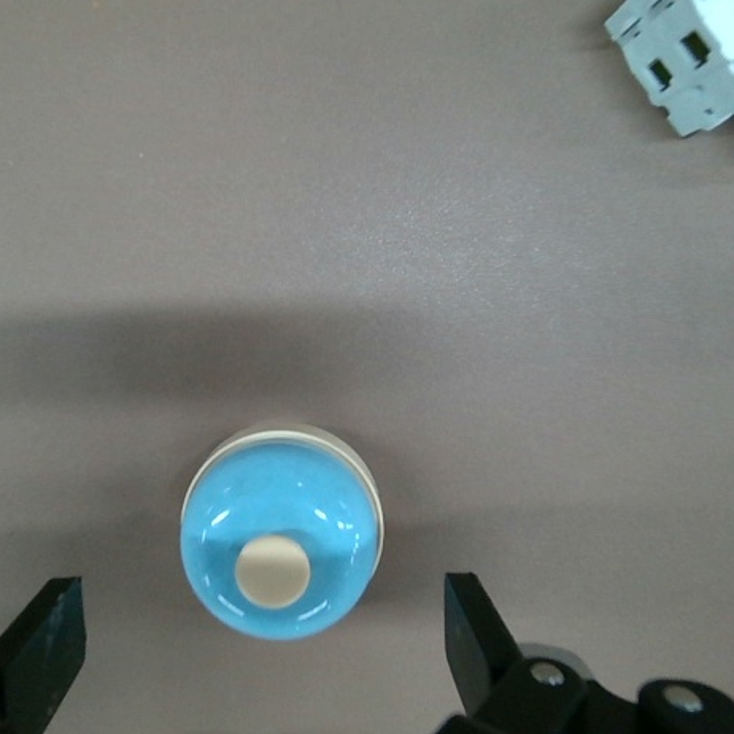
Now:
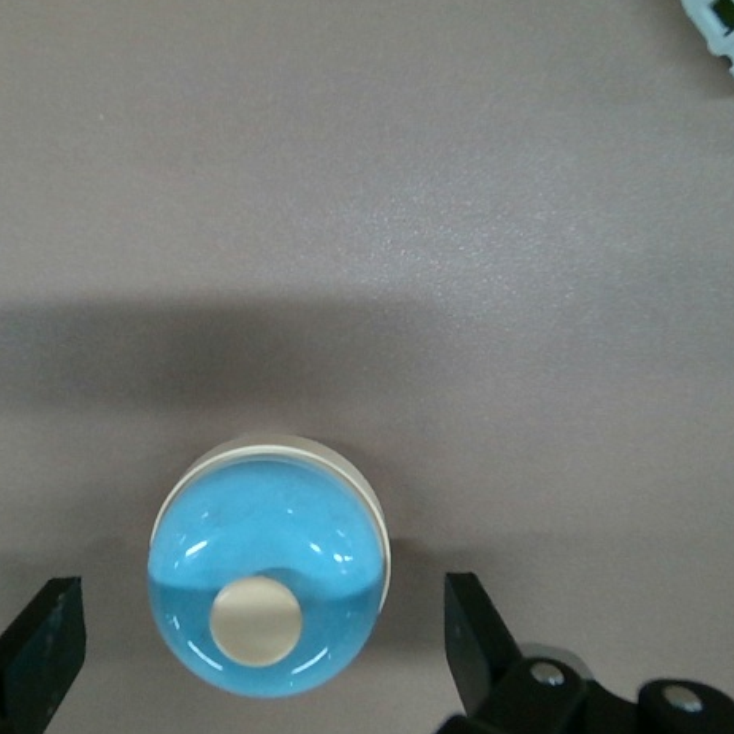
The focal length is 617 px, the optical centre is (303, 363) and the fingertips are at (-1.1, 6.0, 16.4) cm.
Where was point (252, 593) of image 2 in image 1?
[271, 547]
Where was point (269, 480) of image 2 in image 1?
[281, 459]
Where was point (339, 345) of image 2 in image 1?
[340, 347]
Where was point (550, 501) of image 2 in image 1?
[520, 480]
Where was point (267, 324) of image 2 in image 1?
[280, 330]
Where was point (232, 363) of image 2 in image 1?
[250, 362]
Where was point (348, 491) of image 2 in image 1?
[348, 469]
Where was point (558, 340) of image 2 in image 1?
[525, 344]
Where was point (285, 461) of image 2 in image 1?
[295, 444]
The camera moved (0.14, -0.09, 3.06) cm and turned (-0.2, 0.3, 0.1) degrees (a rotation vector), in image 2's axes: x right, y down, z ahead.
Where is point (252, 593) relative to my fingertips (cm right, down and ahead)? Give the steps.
Match in image 1: (271, 547)
Lens distortion: small
Corrected for the turn = (271, 547) rotated by (0.2, -0.3, -0.1) degrees = (268, 545)
Disparity in y = 545 − 593 = -48 px
Pixels from centre = 545 − 363 = 182 px
Depth = (focal length × move down − pixels from centre × move ahead) ÷ disparity = (617 × (-0.09) − 182 × 3.06) ÷ (-48) = (-55.53 − 556.92) ÷ (-48) = -612.45 ÷ (-48) = 12.8 cm
Right of the camera = (x − centre x) × depth ÷ focal length = (252 − 303) × 12.8 ÷ 617 = -1.1 cm
Down from the camera = (y − centre y) × depth ÷ focal length = (593 − 363) × 12.8 ÷ 617 = 4.8 cm
From the fingertips = (right, down, depth) − fingertips = (-1.1, 4.8, 12.8) − (-1.1, 6.0, 16.4) = (0.0, -1.2, -3.6) cm
Between the fingers? maybe
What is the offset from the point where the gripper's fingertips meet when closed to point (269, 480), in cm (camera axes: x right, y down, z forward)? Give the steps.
Match in image 1: (281, 459)
Lens distortion: small
Corrected for the turn = (281, 459) rotated by (0.2, -0.3, -0.1) degrees = (278, 457)
Disparity in y = 457 − 480 = -23 px
Pixels from centre = 457 − 363 = 94 px
Depth = (focal length × move down − pixels from centre × move ahead) ÷ disparity = (617 × (-0.09) − 94 × 3.06) ÷ (-23) = (-55.53 − 287.64) ÷ (-23) = -343.17 ÷ (-23) = 14.9 cm
Right of the camera = (x − centre x) × depth ÷ focal length = (269 − 303) × 14.9 ÷ 617 = -0.8 cm
Down from the camera = (y − centre y) × depth ÷ focal length = (480 − 363) × 14.9 ÷ 617 = 2.8 cm
From the fingertips = (right, down, depth) − fingertips = (-0.8, 2.8, 14.9) − (-1.1, 6.0, 16.4) = (0.3, -3.2, -1.5) cm
Between the fingers? no
